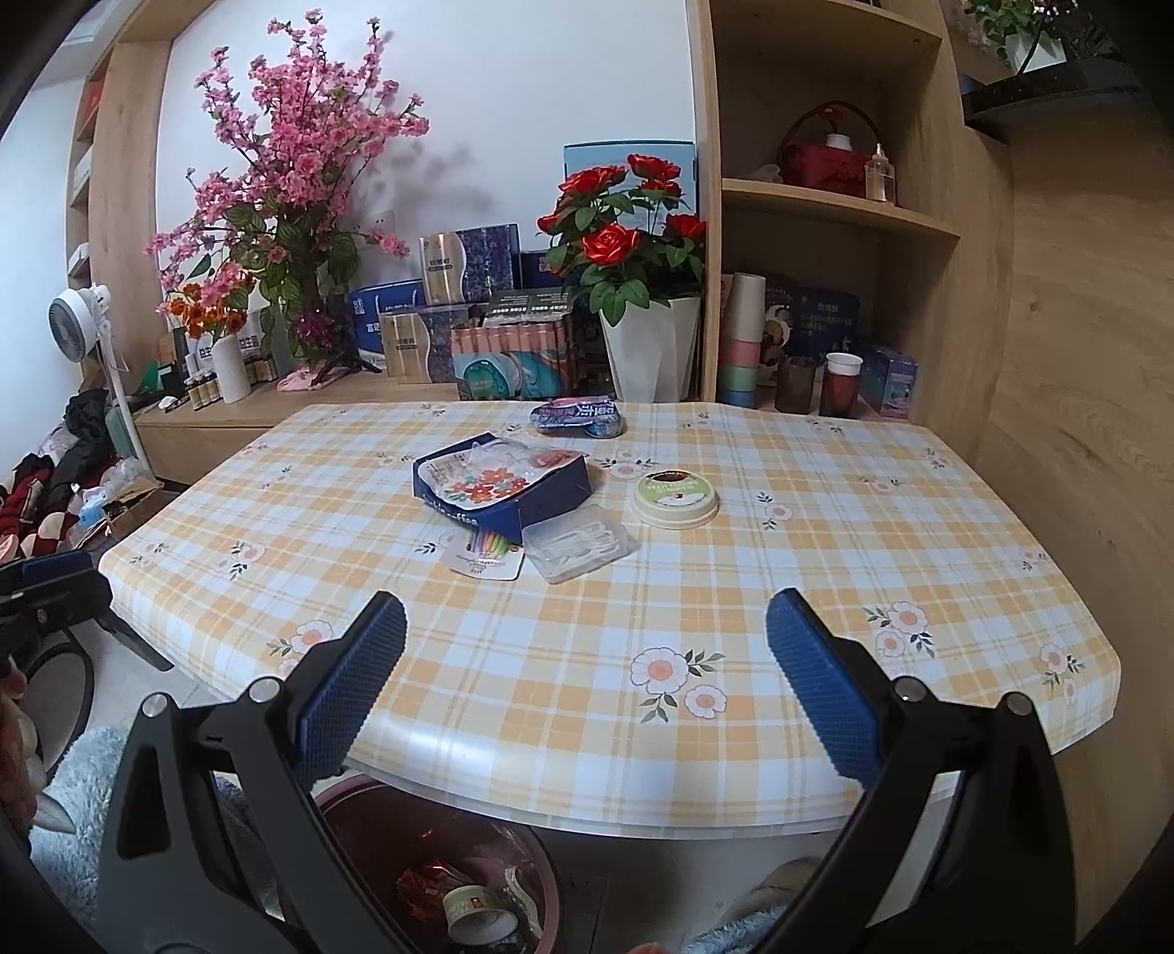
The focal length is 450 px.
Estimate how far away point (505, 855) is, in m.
0.35
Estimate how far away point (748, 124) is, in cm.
69.8
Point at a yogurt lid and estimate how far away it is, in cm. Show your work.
Location: (666, 498)
Edge pixels: (632, 499), (717, 499)
Size in pixels = 717 - 632 = 85 px
True size ≈ 8.3 cm
Depth = focal length × true size / size in pixels = 450 × 8.3 / 85 = 43.9 cm
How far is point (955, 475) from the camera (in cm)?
48.0
